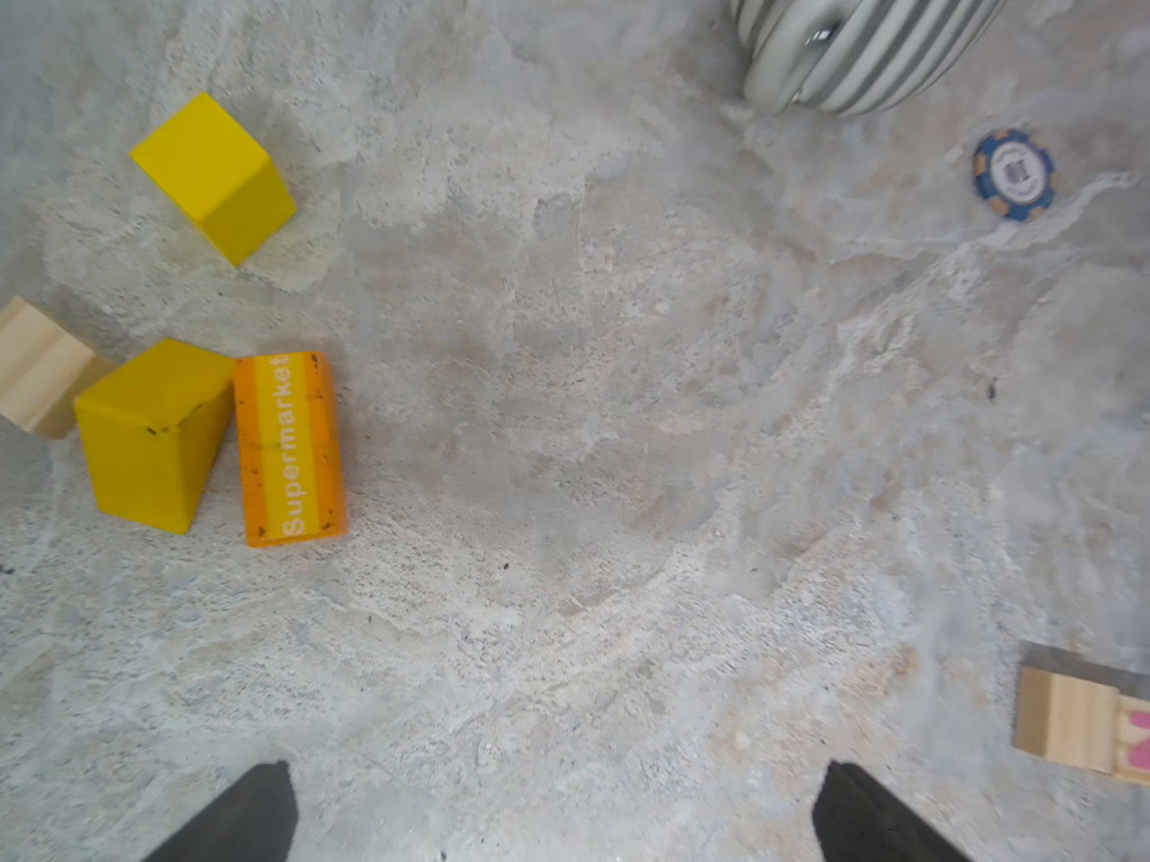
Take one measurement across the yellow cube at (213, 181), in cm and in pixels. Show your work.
Physical size ~ 3.1 cm
Edges: (182, 211), (257, 141)
Size in pixels = sqrt((257 - 182)**2 + (211 - 141)**2) = 103 px
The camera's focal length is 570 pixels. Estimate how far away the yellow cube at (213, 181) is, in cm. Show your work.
Depth = focal length * physical size / size in pixels = 570 * 3.1 / 103 = 17.2 cm
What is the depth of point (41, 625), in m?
0.183
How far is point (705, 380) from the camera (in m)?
0.225
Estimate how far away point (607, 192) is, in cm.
22.9
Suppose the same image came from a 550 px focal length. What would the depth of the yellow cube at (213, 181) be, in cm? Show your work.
Depth = focal length * physical size / size in pixels = 550 * 3.1 / 103 = 16.6 cm
